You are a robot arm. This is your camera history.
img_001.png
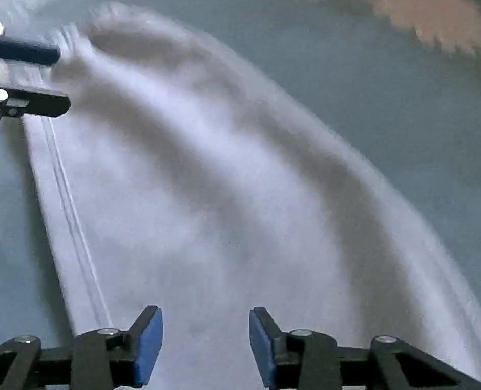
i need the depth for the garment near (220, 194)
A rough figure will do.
About 0.23 m

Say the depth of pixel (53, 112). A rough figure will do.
About 0.22 m

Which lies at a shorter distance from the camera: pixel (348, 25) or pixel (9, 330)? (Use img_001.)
Pixel (9, 330)

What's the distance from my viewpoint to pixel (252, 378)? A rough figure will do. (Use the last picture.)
About 0.17 m

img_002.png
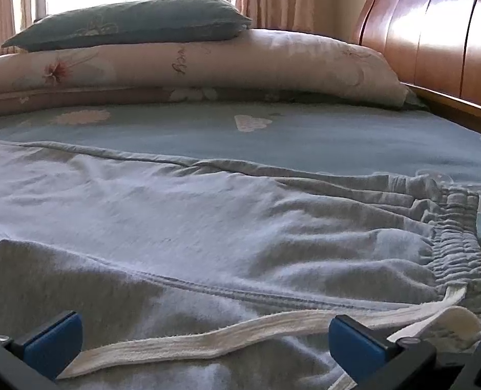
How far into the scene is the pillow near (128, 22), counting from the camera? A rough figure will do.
About 0.91 m

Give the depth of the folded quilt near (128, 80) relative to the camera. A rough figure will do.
About 0.88 m

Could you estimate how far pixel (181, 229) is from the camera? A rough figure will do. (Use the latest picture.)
About 0.28 m

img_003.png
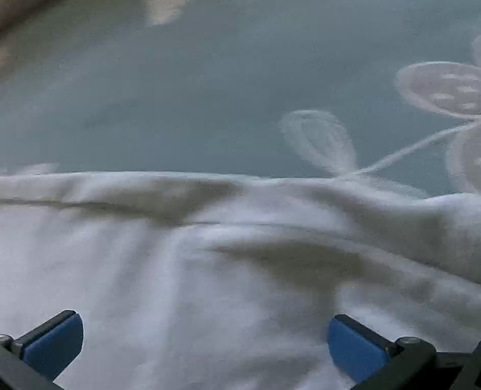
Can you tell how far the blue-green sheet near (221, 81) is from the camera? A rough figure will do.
About 0.25 m

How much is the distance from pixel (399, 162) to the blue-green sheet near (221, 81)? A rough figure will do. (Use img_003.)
About 0.13 m

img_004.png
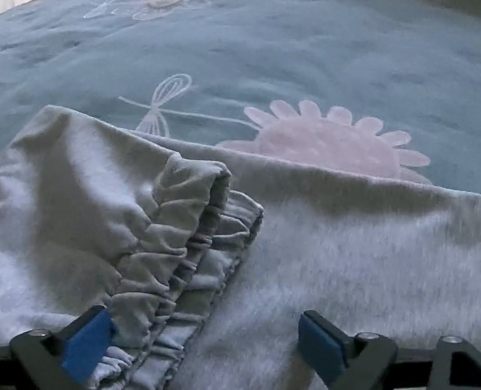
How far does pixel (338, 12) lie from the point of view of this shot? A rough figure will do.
About 0.47 m

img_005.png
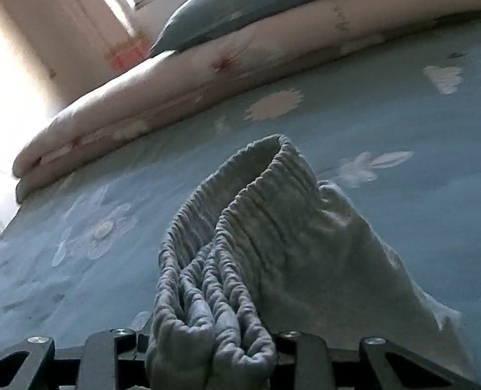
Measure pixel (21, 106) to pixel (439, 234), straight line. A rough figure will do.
About 2.35 m

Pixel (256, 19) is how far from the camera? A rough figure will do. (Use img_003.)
About 0.29 m

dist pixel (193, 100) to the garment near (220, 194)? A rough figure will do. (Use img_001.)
About 0.09 m

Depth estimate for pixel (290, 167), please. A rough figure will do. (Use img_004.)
About 0.22 m

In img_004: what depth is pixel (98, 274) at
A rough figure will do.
About 0.16 m

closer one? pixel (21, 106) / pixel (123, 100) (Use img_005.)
Pixel (123, 100)

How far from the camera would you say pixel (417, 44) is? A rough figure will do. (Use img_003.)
About 0.22 m

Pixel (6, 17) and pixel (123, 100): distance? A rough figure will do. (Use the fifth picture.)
About 1.82 m

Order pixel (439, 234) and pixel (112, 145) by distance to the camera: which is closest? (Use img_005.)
Pixel (439, 234)

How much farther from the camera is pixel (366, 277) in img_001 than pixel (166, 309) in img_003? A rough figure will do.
0.04 m

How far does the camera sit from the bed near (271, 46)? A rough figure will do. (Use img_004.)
About 0.38 m

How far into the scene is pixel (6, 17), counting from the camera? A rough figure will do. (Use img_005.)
About 2.06 m

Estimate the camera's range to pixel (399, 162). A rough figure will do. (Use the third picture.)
About 0.18 m

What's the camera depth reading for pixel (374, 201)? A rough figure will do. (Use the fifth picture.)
About 0.46 m

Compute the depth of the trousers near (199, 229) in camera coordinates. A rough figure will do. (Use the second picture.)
About 0.28 m

